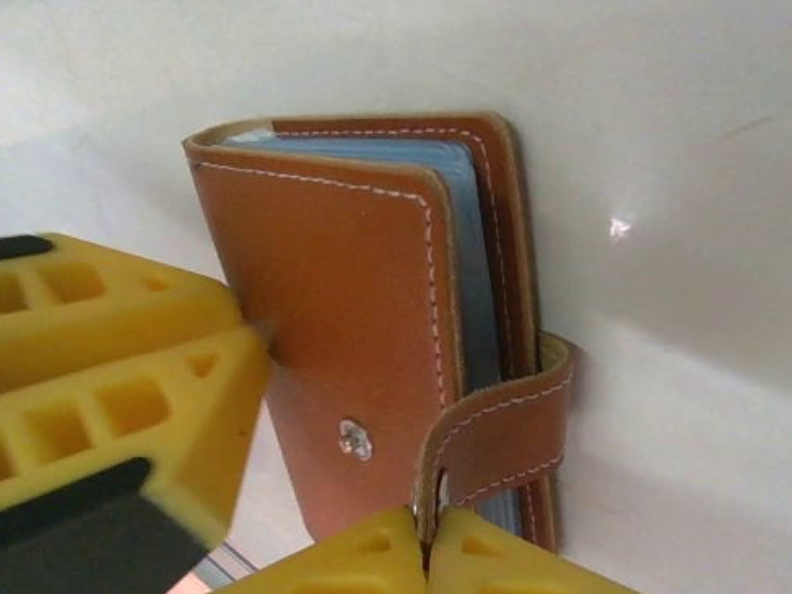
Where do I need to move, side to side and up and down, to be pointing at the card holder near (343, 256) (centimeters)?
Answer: left: 1.4 cm; up: 3.4 cm
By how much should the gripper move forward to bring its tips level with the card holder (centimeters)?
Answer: approximately 2.8 cm
